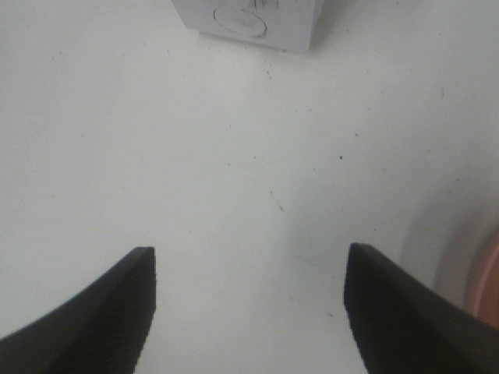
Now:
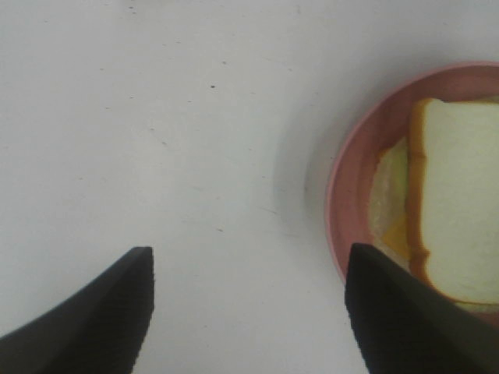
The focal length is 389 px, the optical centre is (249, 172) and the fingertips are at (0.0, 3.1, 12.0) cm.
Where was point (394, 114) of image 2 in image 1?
out of view
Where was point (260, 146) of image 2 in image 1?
[386, 228]
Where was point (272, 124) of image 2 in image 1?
[402, 206]
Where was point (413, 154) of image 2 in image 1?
out of view
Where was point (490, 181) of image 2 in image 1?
out of view
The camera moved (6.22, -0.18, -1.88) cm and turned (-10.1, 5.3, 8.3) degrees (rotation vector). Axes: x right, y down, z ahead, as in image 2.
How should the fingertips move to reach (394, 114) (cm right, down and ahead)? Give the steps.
Same point in image 1: out of view, so can't triangulate
Estimated depth ≈ 28.5 cm
Right of the camera = (x - centre x) · depth / focal length = (394 - 249) · 28.5 / 389 = 10.6 cm
Down from the camera = (y - centre y) · depth / focal length = (114 - 172) · 28.5 / 389 = -4.2 cm
Offset = (right, down, depth) - fingertips = (10.6, -4.2, 28.5) - (0.0, 3.1, 12.0) = (10.6, -7.3, 16.5) cm
Would the fingertips close on that exact spot? no
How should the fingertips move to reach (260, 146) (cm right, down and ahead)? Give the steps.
Same point in image 1: (386, 228)
Lens distortion: small
Without the rotation = (386, 228) rotated by (10.1, -5.3, -8.3) degrees = (348, 142)
Parallax in x = 348 - 260 = 88 px
Pixels from centre = 348 - 249 = 99 px
Depth = (focal length · move right - pixels from centre · move ahead) / parallax = (389 · 6.22 - 99 · (-1.88)) / 88 = (2419.58 - (-186.12)) / 88 = 2605.7 / 88 = 29.6 cm
Right of the camera = (x - centre x) · depth / focal length = (260 - 249) · 29.6 / 389 = 0.8 cm
Down from the camera = (y - centre y) · depth / focal length = (146 - 172) · 29.6 / 389 = -2.0 cm
Offset = (right, down, depth) - fingertips = (0.8, -2.0, 29.6) - (0.0, 3.1, 12.0) = (0.8, -5.1, 17.6) cm
Would the fingertips close on that exact spot? no
